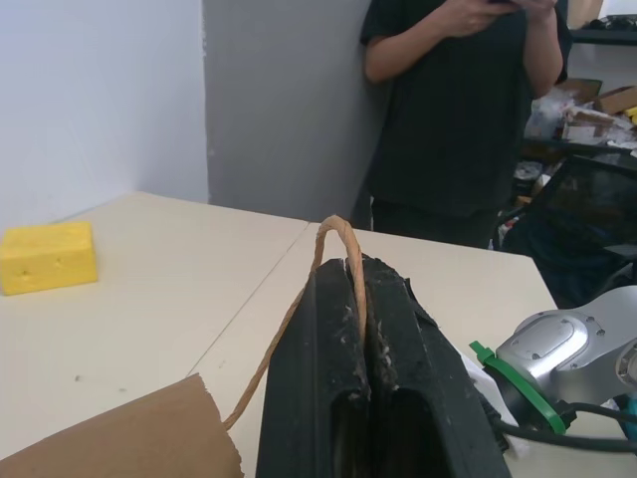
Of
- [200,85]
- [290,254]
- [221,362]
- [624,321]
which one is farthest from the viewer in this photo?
[200,85]

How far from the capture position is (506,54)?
83.0 centimetres

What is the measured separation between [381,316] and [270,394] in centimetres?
2.2

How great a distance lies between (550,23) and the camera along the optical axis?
758 millimetres

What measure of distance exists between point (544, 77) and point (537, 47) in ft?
0.23

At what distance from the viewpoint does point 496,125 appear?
0.87 m

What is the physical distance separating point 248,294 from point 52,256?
237mm

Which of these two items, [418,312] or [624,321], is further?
[624,321]

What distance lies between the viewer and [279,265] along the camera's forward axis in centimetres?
57.5

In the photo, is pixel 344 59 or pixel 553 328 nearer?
pixel 553 328

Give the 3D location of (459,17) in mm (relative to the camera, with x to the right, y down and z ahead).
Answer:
(275, -435, 754)

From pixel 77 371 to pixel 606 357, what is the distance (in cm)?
42.8

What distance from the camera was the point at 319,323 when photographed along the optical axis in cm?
6.6

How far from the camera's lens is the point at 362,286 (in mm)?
73

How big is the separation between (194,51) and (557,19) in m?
0.77

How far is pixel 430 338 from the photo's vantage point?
0.07 meters

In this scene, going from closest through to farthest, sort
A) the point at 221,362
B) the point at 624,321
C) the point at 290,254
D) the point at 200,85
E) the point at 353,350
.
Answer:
the point at 353,350 → the point at 624,321 → the point at 221,362 → the point at 290,254 → the point at 200,85

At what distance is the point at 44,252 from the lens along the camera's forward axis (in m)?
0.46

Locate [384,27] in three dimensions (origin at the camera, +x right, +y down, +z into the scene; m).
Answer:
(0.148, -0.474, 0.863)

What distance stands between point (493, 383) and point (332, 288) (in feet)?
0.77

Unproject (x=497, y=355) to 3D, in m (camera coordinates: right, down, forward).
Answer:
(0.132, 0.085, 0.286)

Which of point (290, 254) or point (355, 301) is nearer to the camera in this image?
point (355, 301)

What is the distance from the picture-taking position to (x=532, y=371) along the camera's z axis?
25.9cm
